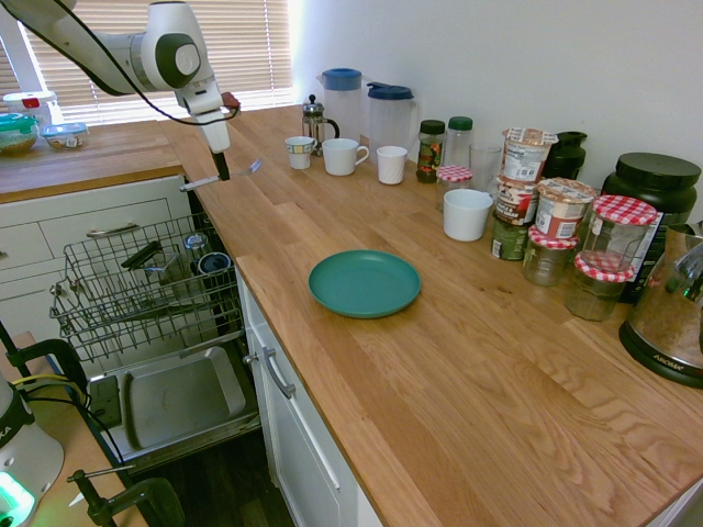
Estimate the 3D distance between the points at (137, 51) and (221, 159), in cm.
27.7
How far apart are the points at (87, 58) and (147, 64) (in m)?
0.096
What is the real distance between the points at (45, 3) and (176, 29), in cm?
24.6
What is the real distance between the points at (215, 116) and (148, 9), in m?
0.200
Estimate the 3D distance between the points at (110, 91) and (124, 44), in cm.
9.4
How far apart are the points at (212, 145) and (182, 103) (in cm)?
9.6
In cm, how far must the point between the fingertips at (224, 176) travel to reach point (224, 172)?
1.7
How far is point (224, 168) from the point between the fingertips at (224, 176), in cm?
2.7
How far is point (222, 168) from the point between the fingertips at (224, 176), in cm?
2.8
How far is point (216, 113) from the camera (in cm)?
81.3
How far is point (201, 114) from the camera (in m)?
0.807
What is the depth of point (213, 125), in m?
0.814
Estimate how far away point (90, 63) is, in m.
0.701
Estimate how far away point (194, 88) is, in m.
0.812
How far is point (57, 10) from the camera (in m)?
0.531
